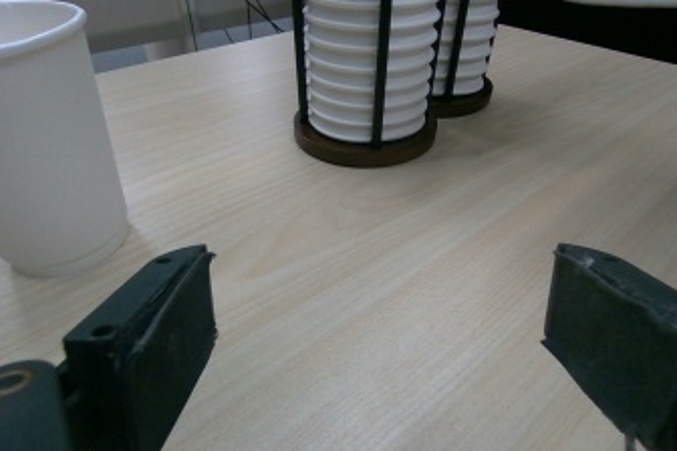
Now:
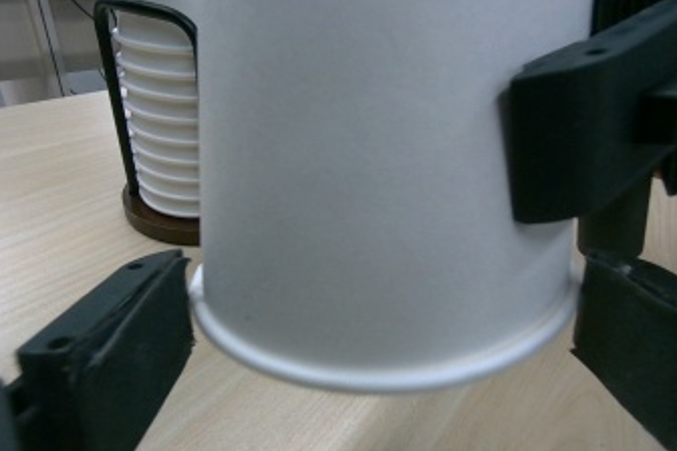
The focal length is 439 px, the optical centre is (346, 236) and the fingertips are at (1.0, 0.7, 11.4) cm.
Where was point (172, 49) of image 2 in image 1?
out of view
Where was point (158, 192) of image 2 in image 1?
[330, 118]
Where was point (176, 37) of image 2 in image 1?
out of view
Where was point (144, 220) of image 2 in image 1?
[316, 143]
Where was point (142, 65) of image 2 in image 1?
out of view
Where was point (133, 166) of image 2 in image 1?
[305, 96]
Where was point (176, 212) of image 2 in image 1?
[344, 137]
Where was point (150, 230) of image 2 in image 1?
[320, 153]
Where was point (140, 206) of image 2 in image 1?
[310, 132]
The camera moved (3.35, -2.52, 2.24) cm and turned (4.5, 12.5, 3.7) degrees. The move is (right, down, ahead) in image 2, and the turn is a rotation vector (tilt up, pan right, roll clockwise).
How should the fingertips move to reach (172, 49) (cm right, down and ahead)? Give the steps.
In image 1: out of view, so can't triangulate
Depth by eye ≈ 21.2 cm
Right of the camera = (x - centre x) × depth / focal length = (172 - 346) × 21.2 / 439 = -8.4 cm
Down from the camera = (y - centre y) × depth / focal length = (49 - 236) × 21.2 / 439 = -9.0 cm
Offset = (right, down, depth) - fingertips = (-8.4, -9.0, 21.2) - (1.0, 0.7, 11.4) = (-9.4, -9.7, 9.8) cm
Would the fingertips close on that exact spot? no
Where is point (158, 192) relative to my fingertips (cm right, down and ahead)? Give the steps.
In image 1: (330, 118)
Lens distortion: small
Without the rotation = (330, 118) rotated by (-4.5, -12.5, -3.7) degrees = (226, 155)
Disparity in x = 226 - 158 = 68 px
Pixels from centre = 226 - 346 = -120 px
Depth = (focal length × move right - pixels from centre × move ahead) / disparity = (439 × 3.35 - (-120) × 2.24) / 68 = (1470.65 - (-268.8)) / 68 = 1739.45 / 68 = 25.6 cm
Right of the camera = (x - centre x) × depth / focal length = (158 - 346) × 25.6 / 439 = -11.0 cm
Down from the camera = (y - centre y) × depth / focal length = (192 - 236) × 25.6 / 439 = -2.6 cm
Offset = (right, down, depth) - fingertips = (-11.0, -2.6, 25.6) - (1.0, 0.7, 11.4) = (-12.0, -3.3, 14.2) cm
Would the fingertips close on that exact spot? no
